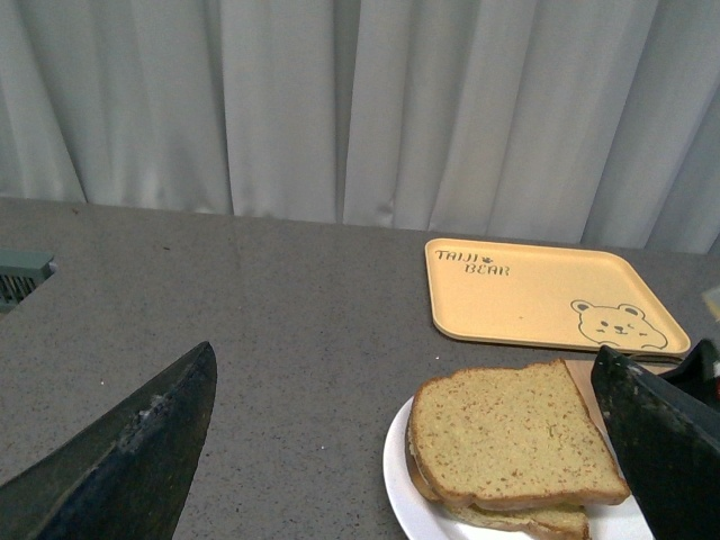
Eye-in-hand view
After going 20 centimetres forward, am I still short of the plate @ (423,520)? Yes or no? no
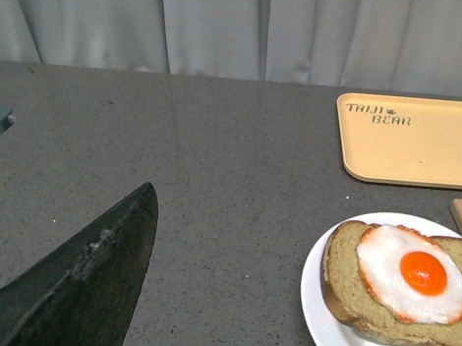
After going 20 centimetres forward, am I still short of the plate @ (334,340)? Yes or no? no
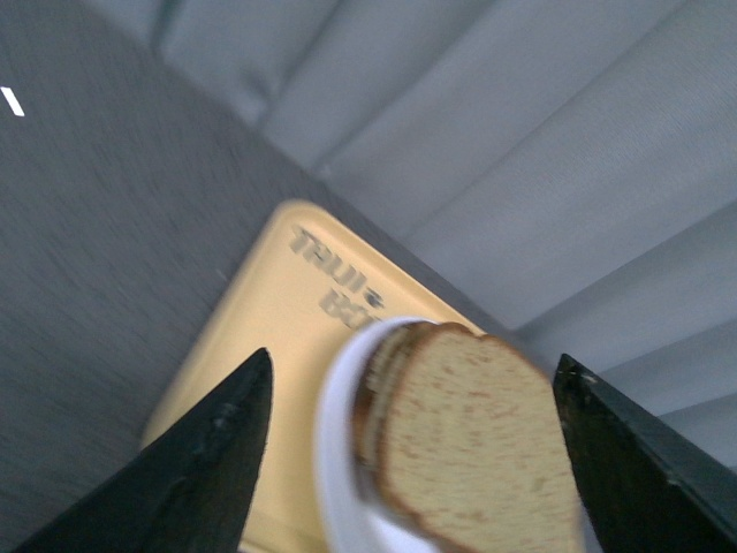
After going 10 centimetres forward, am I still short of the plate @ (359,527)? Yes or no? no
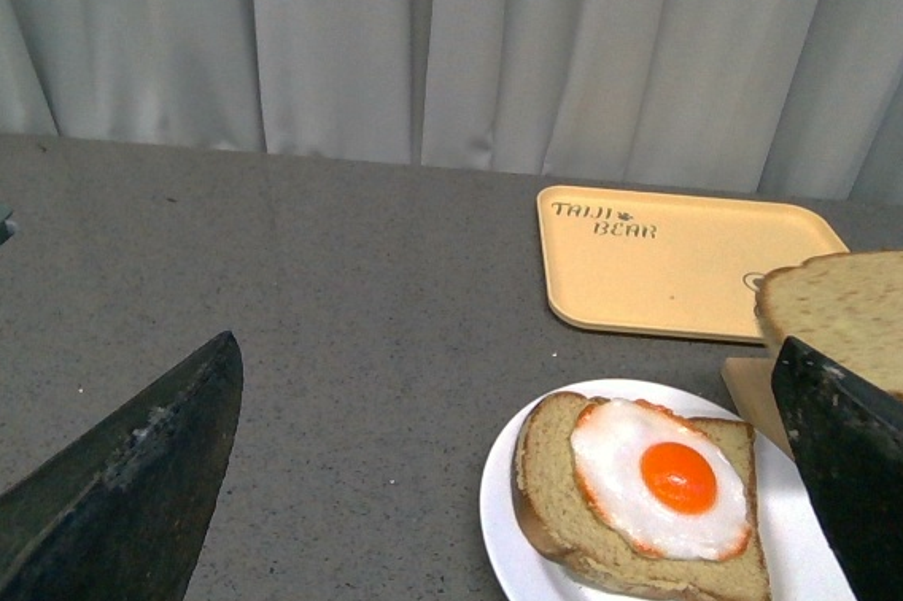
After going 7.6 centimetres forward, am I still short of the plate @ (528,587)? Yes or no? yes
